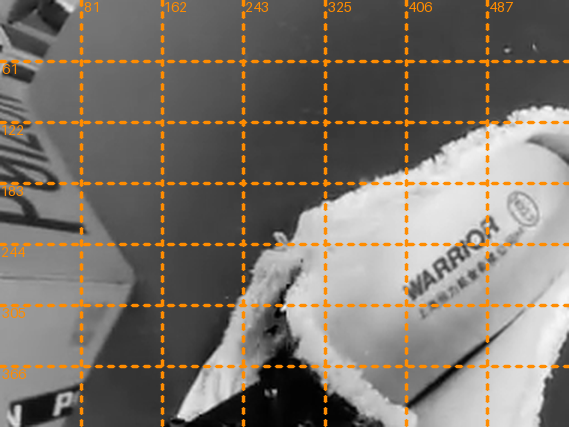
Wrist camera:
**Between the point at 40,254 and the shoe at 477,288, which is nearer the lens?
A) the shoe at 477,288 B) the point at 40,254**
A

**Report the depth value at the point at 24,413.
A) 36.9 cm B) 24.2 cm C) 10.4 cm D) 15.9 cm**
B

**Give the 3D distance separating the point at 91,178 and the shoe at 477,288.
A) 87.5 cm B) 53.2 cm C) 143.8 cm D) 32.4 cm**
D

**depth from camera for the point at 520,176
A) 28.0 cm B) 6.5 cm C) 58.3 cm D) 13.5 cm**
D

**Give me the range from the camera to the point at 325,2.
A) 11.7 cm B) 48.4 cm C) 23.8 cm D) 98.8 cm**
C

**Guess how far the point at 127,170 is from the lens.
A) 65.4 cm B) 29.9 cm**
B

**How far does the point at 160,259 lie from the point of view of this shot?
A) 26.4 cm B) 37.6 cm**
A

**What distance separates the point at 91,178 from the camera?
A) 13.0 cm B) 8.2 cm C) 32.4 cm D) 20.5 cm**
C

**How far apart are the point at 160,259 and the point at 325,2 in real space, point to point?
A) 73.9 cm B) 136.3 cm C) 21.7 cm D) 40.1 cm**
C

